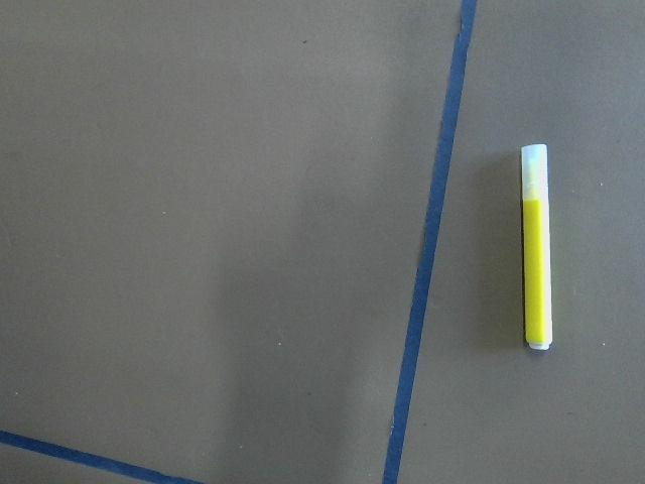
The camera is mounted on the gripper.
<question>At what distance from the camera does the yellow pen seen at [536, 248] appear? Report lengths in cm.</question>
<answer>I'd say 30.3 cm.</answer>
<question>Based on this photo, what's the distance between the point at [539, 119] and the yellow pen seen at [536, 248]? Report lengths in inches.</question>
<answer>Around 3.4 in, point to point.</answer>
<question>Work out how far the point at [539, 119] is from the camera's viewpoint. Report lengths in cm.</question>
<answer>31.0 cm or so.</answer>
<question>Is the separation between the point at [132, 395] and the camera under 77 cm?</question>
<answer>yes</answer>
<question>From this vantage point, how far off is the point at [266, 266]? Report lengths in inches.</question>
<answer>The camera is 13.4 in from the point at [266, 266].</answer>
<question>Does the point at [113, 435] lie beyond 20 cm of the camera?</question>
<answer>yes</answer>
